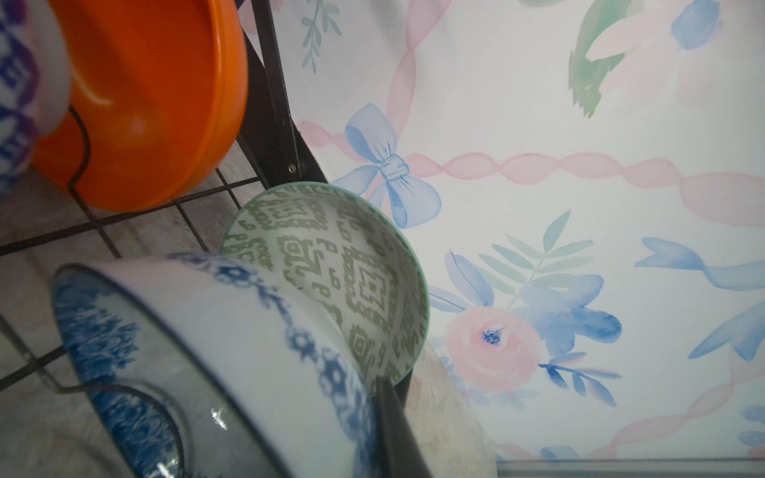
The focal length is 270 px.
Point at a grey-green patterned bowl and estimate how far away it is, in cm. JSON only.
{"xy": [352, 269], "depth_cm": 17.5}
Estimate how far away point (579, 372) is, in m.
0.349
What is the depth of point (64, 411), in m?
0.101
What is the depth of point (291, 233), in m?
0.173
